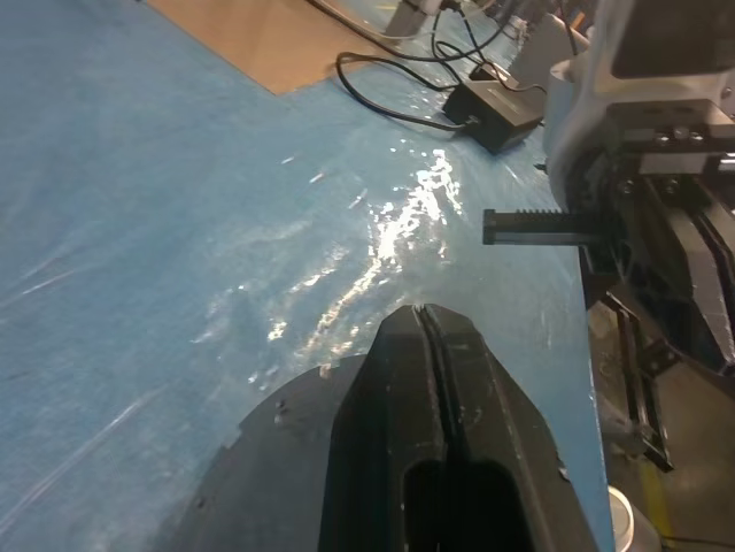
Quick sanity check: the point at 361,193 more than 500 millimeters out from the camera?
no
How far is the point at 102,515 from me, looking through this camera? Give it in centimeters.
13.3 centimeters from the camera.
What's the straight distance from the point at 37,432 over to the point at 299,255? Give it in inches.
Close to 5.9 inches.
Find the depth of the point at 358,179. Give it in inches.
About 13.9 inches.
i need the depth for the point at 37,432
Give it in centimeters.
Maybe 13.9 centimeters.
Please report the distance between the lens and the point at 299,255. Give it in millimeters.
Around 260 millimeters.
